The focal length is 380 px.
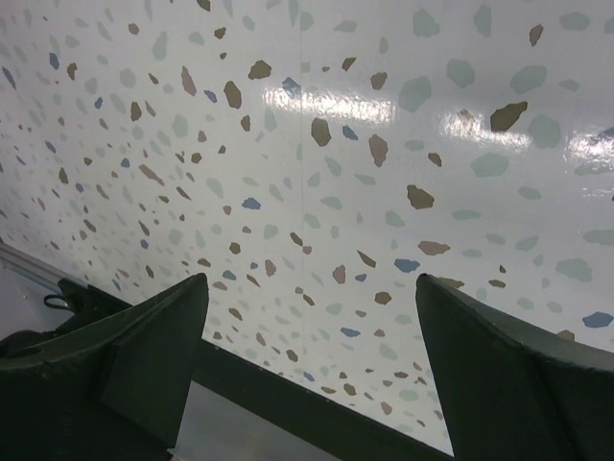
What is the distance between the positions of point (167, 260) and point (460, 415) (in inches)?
15.13

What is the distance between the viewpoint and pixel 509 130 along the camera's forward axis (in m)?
0.198

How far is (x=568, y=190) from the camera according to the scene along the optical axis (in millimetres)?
200

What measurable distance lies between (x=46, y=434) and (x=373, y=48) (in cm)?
21.4

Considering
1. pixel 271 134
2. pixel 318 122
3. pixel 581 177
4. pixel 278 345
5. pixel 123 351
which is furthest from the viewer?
pixel 278 345

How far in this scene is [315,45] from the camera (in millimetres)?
221

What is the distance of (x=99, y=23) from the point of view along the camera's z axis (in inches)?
11.32

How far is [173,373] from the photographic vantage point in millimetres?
111

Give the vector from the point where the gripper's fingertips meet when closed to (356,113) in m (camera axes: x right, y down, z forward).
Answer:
(0.027, -0.093, 0.083)

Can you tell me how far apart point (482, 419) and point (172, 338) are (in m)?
0.087

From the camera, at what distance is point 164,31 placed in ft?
0.866

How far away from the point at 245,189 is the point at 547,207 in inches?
8.44

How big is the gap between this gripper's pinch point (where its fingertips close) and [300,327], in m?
0.241

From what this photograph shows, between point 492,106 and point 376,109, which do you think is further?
point 376,109

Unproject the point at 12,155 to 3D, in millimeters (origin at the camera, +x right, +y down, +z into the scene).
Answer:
(-375, -101, 464)

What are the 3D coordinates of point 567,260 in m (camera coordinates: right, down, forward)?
(0.149, 0.014, 0.220)

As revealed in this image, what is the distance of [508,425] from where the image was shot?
79 mm

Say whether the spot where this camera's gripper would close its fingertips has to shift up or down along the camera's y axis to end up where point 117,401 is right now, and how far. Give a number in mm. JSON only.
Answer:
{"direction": "down", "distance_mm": 18}

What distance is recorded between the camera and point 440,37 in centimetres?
19.0

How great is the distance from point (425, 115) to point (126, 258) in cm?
40.6

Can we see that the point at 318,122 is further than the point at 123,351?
Yes

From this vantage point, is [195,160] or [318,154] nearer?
[318,154]

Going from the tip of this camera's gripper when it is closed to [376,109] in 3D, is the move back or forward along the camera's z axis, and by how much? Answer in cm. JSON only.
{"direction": "forward", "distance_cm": 7.6}

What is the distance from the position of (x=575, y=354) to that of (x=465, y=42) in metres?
0.169

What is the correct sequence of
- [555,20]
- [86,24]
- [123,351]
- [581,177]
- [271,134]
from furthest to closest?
[86,24]
[271,134]
[581,177]
[555,20]
[123,351]

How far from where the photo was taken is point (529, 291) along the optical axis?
24.2 centimetres

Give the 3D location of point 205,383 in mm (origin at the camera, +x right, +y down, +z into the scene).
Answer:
(-160, 216, 551)
